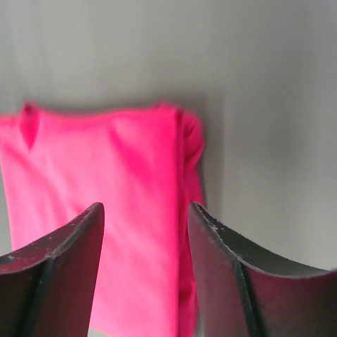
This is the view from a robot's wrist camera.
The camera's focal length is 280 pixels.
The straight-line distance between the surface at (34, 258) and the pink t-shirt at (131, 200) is 12.4 cm.
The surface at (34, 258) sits 7.3 cm from the camera.
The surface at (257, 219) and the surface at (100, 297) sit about 14.5 cm from each other.
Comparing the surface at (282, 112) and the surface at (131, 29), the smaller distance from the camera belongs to the surface at (282, 112).
